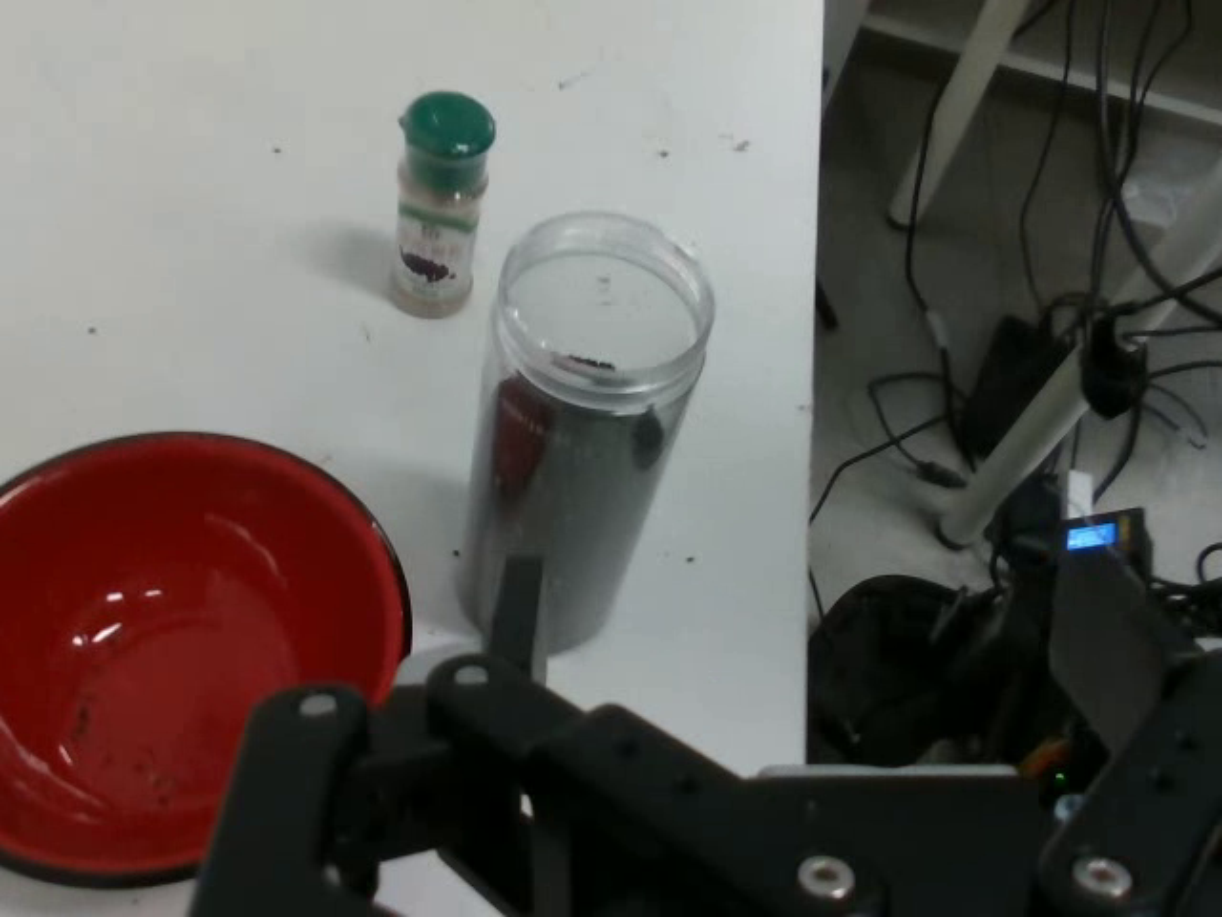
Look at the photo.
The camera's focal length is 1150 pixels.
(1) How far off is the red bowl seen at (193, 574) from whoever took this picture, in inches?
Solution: Its depth is about 16.7 in.
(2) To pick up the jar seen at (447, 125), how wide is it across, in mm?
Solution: Roughly 33 mm.
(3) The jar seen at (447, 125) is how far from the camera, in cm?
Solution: 45.9 cm or so.
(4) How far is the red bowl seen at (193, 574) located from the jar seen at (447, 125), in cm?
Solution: Roughly 19.8 cm.
